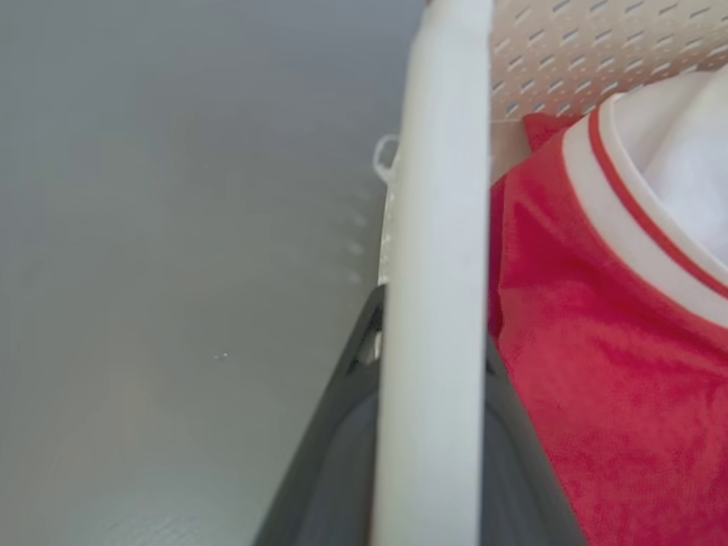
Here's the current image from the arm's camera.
[request] What is the depth value of the spot at pixel column 664, row 281 (cm)?
[reply] 12.6 centimetres
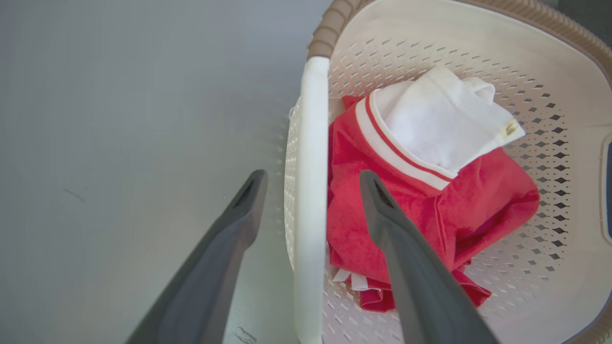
[request] What is the depth value of the spot at pixel column 478, row 115 (cm)?
[reply] 13.3 centimetres
